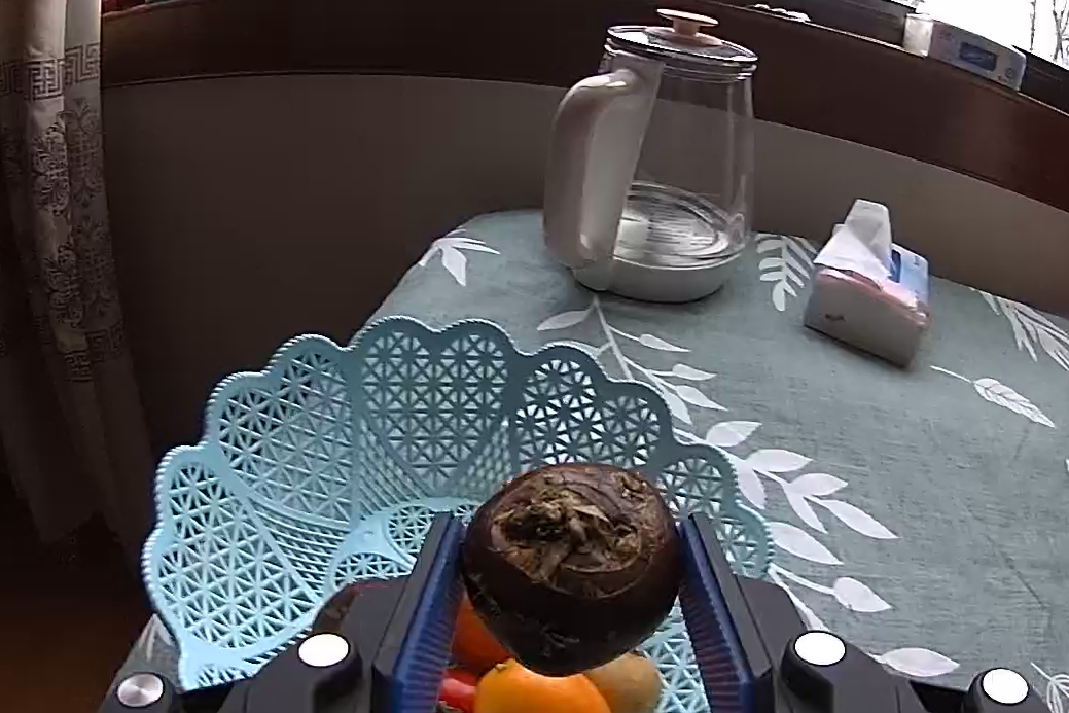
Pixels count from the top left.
To get rid of the tissue pack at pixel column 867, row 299 with a single half-width crop, which side should I cut away, right or left? Return JSON.

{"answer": "right"}

If you set aside whichever of the dark brown round fruit at pixel column 570, row 555 and the tissue pack is farther from the camera, is the dark brown round fruit at pixel column 570, row 555 what remains? Return JSON.

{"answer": "yes"}

From which side should air be blown at the tissue pack to move it away from the photo's middle, left or right? Return JSON.

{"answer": "left"}

If the camera may only move in a straight line, which of the tissue pack or the dark brown round fruit at pixel column 570, row 555 is the shorter trip to bump? Return JSON.

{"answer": "the dark brown round fruit"}

Which is nearer to bumping into the bottom border of the picture: the tissue pack or the small yellow-brown fruit at pixel column 633, row 685? Return JSON.

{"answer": "the small yellow-brown fruit"}

